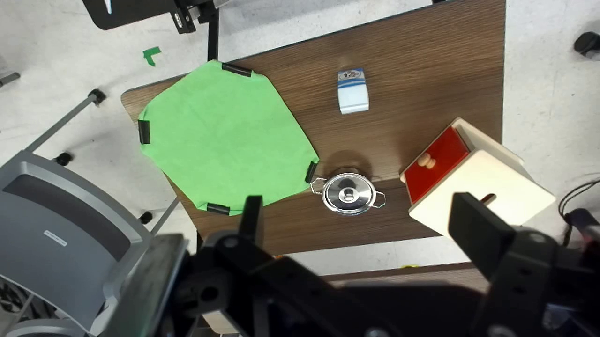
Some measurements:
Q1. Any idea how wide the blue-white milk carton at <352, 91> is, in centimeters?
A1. Just about 4.2 centimeters.

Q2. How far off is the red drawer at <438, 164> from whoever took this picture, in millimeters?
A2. It's 544 millimeters away.

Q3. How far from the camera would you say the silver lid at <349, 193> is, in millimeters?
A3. Somewhere near 666 millimeters.

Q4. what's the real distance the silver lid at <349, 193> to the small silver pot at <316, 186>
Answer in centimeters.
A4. My estimate is 6.7 centimeters.

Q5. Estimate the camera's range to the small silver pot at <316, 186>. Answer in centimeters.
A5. About 68.5 centimeters.

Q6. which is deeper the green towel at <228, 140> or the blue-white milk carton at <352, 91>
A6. The green towel is further.

